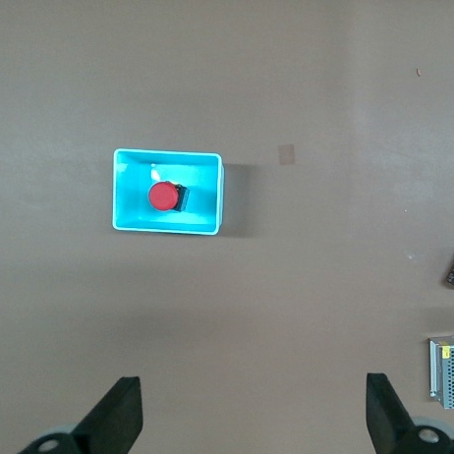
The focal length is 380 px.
How far vertically does the red button sit from the gripper's forward line, in the gripper's own frame? Tell me briefly.

Should be 9.3 centimetres up.

How much more must the gripper move forward for its fingers to be level with the red button? Tell me briefly.

About 34.4 centimetres, forward only.

Lateral offset, tool tip to the red button? Tell me briefly.

14.2 centimetres left to line up with the red button.

